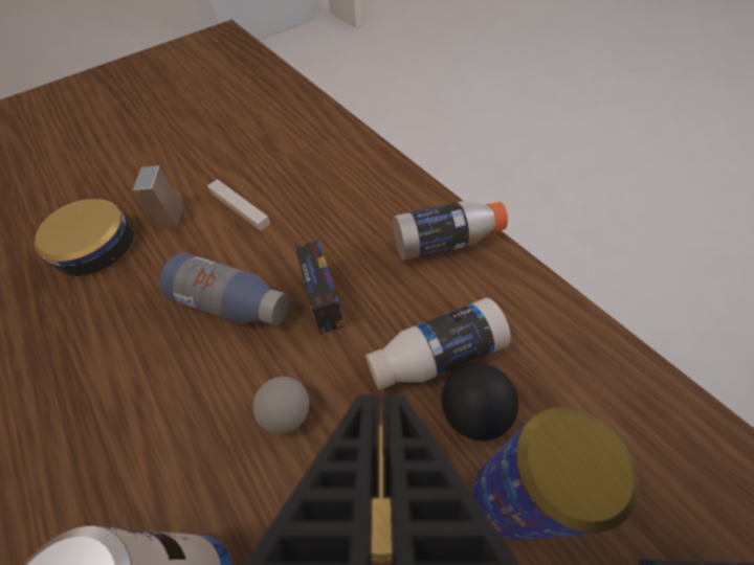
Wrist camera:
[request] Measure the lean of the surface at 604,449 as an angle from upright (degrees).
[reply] 90
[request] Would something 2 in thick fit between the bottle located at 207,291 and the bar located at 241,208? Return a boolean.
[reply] True
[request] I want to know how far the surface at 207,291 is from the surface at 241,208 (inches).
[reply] 5
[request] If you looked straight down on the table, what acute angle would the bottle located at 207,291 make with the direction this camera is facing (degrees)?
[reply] 66
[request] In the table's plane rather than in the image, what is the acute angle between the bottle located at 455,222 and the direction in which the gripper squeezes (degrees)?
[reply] 14
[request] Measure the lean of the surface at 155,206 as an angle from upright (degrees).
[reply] 0
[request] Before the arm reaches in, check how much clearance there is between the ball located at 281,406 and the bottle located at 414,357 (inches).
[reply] 2
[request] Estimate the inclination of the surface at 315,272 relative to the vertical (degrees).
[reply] 90
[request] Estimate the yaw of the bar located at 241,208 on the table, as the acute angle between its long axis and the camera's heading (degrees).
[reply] 45
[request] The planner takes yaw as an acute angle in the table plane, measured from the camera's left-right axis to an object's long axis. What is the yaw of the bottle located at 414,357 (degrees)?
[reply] 22
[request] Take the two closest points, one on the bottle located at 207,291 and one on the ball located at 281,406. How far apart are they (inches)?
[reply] 2
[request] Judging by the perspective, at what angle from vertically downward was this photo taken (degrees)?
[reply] 34
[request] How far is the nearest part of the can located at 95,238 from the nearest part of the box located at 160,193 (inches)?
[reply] 1
